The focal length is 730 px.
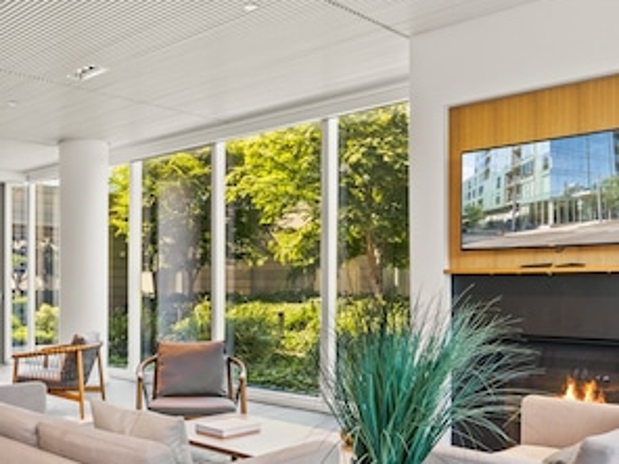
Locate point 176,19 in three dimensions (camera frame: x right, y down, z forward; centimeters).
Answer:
(-87, -136, 470)

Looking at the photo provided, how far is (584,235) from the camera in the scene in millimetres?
4493

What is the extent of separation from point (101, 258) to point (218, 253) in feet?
4.62

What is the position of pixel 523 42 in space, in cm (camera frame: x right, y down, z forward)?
(125, -112, 476)

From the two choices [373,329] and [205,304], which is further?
[205,304]

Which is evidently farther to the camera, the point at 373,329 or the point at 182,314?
the point at 182,314

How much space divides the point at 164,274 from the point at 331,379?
20.9 feet

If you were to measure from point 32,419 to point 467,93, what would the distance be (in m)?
3.52

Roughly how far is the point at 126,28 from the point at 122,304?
184 inches

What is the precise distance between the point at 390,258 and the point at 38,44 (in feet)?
10.8

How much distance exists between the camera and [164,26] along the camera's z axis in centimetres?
479

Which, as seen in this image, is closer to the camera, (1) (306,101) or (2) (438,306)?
(2) (438,306)

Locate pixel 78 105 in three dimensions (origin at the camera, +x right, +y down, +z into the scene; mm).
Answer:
(-2178, -1193, 6661)

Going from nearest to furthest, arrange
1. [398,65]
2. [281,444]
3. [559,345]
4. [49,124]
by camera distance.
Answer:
[281,444], [559,345], [398,65], [49,124]

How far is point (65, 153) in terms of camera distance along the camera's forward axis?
8.17 meters

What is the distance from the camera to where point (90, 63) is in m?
5.50

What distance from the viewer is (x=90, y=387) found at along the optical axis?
6.50m

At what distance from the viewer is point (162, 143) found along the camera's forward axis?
8317 millimetres

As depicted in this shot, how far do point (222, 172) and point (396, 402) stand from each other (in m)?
6.06

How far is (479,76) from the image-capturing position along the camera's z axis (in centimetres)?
493

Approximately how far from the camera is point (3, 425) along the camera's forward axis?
2.61 meters

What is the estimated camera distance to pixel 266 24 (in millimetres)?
4872

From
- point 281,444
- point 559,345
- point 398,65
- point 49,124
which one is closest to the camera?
point 281,444
